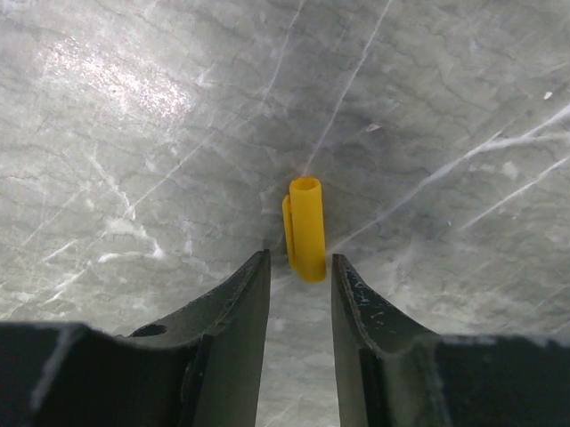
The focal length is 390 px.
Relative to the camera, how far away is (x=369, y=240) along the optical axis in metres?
0.15

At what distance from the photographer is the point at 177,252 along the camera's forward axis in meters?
0.15

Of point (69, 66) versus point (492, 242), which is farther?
point (492, 242)

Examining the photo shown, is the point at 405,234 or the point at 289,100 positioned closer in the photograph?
the point at 289,100

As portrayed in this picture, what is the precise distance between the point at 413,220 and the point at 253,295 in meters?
0.08

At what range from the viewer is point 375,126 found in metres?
0.13

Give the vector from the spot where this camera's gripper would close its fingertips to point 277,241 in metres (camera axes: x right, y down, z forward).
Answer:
(-0.009, -0.007, 0.003)

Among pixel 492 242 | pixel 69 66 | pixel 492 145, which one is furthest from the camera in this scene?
pixel 492 242

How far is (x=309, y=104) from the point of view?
0.406 ft

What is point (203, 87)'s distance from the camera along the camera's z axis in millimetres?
119

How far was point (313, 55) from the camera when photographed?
0.12 metres

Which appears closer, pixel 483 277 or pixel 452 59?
pixel 452 59

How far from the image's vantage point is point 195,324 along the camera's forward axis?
8.1 cm

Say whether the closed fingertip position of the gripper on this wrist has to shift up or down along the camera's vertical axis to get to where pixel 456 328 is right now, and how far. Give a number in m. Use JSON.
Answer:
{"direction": "down", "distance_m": 0.041}

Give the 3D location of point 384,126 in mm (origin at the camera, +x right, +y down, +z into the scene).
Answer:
(34, -30, 129)

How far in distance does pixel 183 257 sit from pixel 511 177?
13.2 cm

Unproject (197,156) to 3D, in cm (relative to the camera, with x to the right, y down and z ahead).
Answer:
(-2.9, -1.9, 13.1)

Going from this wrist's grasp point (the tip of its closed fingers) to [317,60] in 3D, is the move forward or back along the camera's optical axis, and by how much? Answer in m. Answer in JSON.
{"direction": "back", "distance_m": 0.033}

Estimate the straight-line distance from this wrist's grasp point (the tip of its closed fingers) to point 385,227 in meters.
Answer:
0.04

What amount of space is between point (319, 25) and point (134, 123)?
0.210 ft

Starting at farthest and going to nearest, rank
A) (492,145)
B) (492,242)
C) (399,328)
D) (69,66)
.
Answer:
(492,242)
(492,145)
(69,66)
(399,328)

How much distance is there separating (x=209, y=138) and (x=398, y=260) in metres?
0.09

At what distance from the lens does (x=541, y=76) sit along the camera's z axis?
4.81 inches

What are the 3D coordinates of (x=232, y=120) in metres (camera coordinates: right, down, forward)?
(-0.017, -0.030, 0.125)

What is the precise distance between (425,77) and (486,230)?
0.07 m

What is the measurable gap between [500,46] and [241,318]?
0.373 feet

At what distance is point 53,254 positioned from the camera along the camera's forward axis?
14.9 cm
